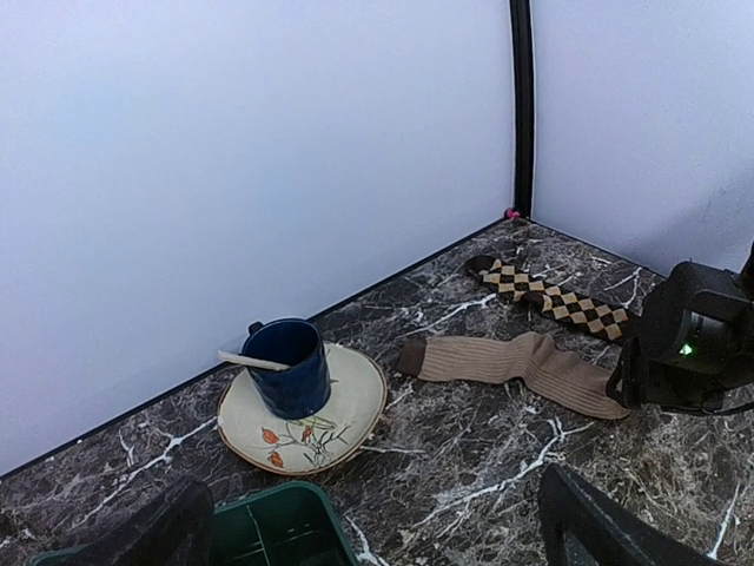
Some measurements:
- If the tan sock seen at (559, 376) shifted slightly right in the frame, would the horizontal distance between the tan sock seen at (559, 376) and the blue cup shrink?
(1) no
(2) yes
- 1
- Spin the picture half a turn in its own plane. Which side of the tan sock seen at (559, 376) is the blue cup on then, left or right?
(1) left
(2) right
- 2
